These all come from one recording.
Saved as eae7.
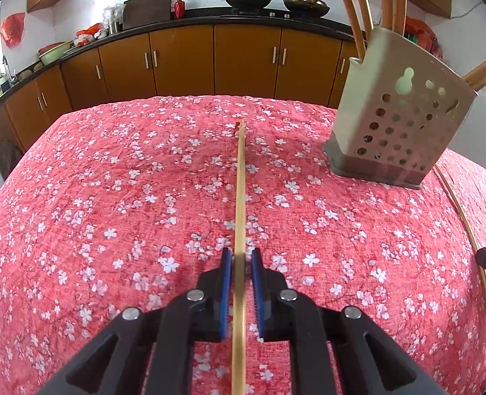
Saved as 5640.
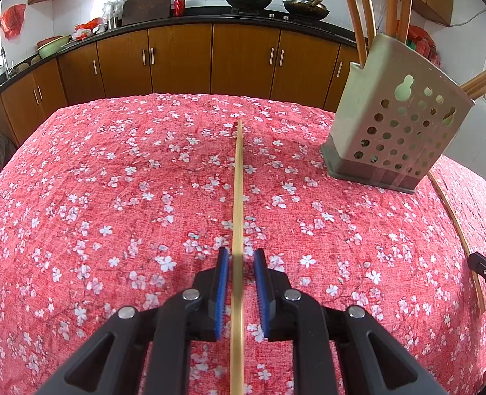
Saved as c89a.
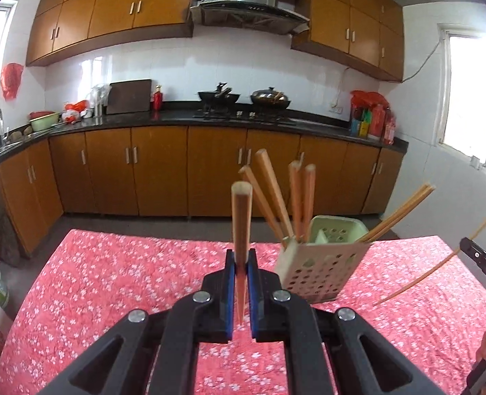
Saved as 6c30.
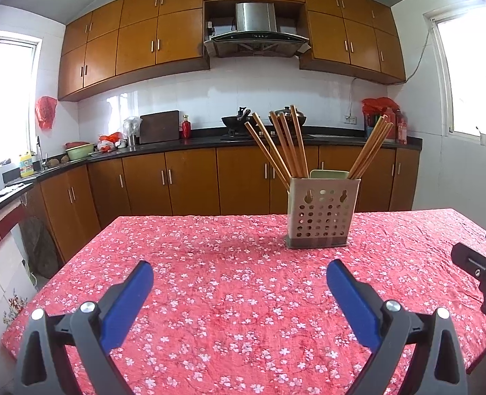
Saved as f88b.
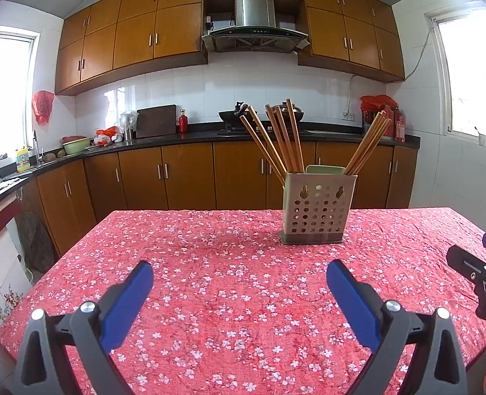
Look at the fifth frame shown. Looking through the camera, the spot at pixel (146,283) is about 9.9 centimeters away.
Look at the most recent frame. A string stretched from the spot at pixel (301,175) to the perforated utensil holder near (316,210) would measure 7.6 centimeters.
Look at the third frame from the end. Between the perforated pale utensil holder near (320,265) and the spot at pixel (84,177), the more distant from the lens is the spot at pixel (84,177).
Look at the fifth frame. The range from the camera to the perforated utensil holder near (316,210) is 36.7 centimeters.
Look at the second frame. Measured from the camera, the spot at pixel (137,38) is 84.7 centimeters away.
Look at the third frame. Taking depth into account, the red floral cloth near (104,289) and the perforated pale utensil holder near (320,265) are 35.4 centimeters apart.
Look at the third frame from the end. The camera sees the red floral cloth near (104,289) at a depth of 28.1 centimeters.
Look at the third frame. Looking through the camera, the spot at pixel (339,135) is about 142.0 centimeters away.
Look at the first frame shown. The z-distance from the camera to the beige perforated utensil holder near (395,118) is 13.3 centimeters.
